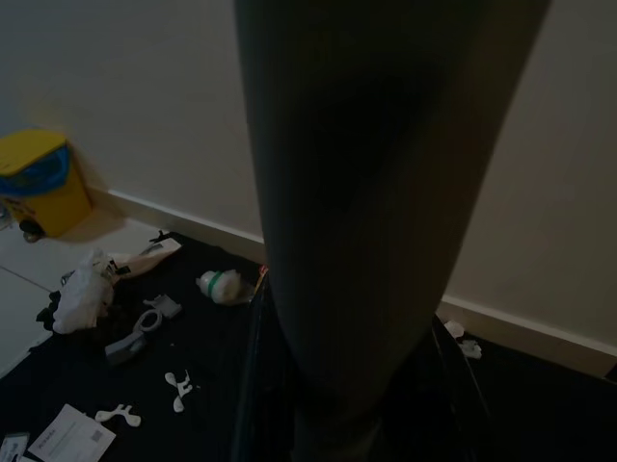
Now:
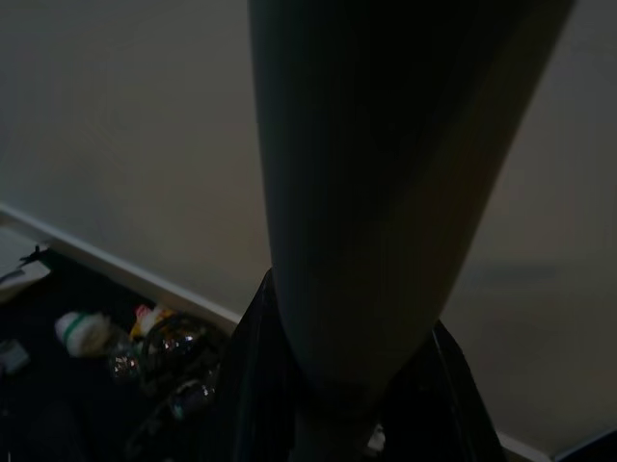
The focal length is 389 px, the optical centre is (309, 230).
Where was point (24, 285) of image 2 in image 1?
[164, 255]
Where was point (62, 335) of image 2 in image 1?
[206, 288]
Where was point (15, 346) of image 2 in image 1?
[167, 299]
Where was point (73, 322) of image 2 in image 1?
[213, 278]
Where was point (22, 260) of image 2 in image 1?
[152, 241]
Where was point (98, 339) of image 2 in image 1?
[234, 290]
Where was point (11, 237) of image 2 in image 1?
[136, 224]
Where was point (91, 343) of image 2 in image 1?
[229, 293]
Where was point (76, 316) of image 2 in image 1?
[214, 273]
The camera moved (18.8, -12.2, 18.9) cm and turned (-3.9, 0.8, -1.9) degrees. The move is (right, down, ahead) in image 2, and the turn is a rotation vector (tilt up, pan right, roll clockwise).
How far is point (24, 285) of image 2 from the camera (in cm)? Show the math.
Match in image 1: (164, 255)
Lens distortion: small
With the camera's turn undone = (164, 255) rotated by (3.9, -0.8, 1.9) degrees = (158, 224)
Disparity in x = 158 - 24 = 134 px
Pixels from centre = 158 - 309 = -151 px
Depth = (focal length * move right - pixels from centre * move ahead) / disparity = (389 * 18.8 - (-151) * 18.9) / 134 = (7313.2 - (-2853.9)) / 134 = 10167.1 / 134 = 75.9 cm
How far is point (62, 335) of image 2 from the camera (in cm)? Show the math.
Match in image 1: (206, 288)
Lens distortion: small
With the camera's turn undone = (206, 288) rotated by (3.9, -0.8, 1.9) degrees = (200, 258)
Disparity in x = 200 - 62 = 138 px
Pixels from centre = 200 - 309 = -109 px
Depth = (focal length * move right - pixels from centre * move ahead) / disparity = (389 * 18.8 - (-109) * 18.9) / 138 = (7313.2 - (-2060.1)) / 138 = 9373.3 / 138 = 67.9 cm
